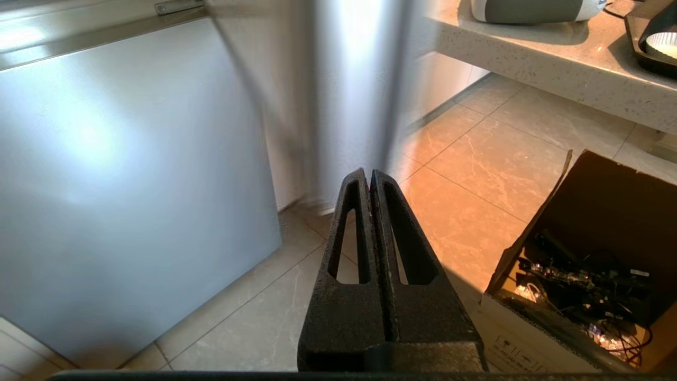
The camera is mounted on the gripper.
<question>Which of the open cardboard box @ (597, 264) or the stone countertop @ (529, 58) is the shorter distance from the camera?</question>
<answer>The stone countertop</answer>
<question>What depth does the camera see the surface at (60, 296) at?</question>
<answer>~67.9 cm</answer>
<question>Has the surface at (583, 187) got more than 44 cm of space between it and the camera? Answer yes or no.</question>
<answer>Yes</answer>
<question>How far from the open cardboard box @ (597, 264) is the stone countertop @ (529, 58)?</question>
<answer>~101.9 cm</answer>
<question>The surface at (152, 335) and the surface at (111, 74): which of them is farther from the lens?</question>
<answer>The surface at (152, 335)</answer>
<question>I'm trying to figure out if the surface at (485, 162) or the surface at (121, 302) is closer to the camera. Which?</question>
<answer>The surface at (121, 302)</answer>
